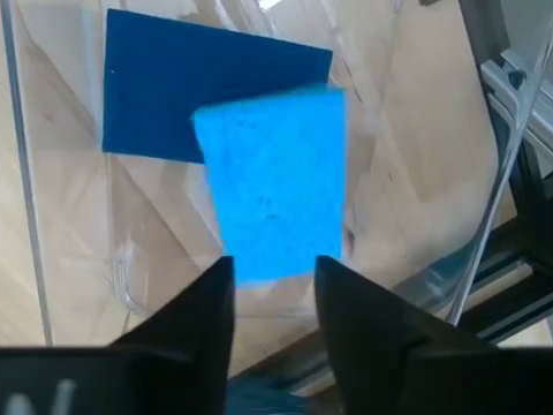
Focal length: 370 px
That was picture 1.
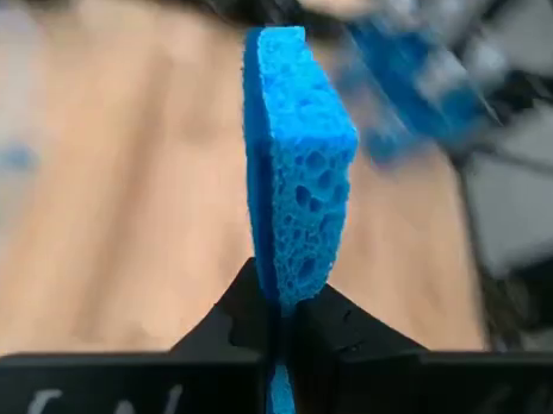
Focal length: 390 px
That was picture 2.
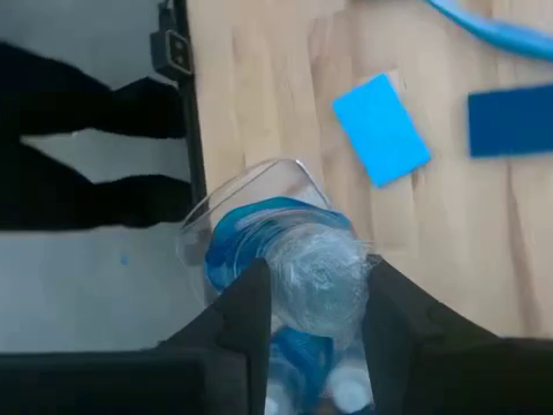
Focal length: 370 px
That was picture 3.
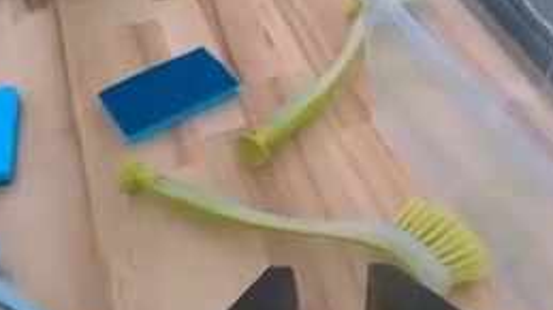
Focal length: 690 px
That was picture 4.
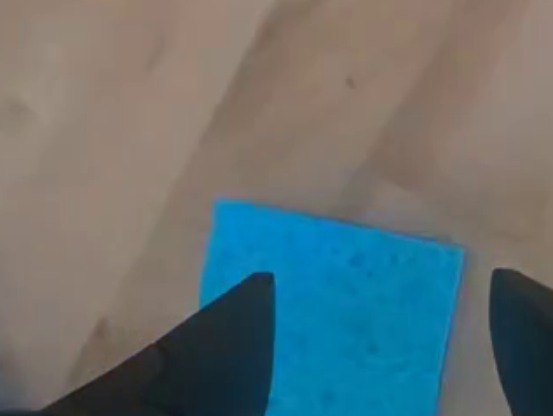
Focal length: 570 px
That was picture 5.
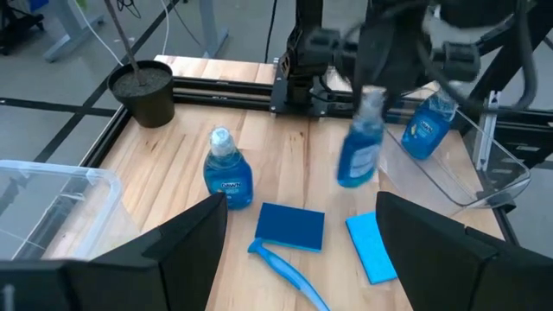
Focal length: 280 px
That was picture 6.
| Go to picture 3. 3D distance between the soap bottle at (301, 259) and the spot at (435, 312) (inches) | 1.4 |
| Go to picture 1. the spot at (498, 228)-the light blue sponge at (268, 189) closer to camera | light blue sponge at (268, 189) |
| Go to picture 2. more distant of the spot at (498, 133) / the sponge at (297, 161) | spot at (498, 133) |
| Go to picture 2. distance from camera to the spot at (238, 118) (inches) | 21.9 |
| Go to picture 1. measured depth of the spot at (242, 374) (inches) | 10.1 |
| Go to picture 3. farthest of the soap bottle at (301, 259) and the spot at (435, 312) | soap bottle at (301, 259) |
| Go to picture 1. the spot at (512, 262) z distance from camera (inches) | 10.1 |
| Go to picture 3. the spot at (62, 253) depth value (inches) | 66.6 |
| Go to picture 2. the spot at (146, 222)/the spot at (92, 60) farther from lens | spot at (92, 60) |
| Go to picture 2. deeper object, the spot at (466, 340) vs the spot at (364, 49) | spot at (364, 49) |
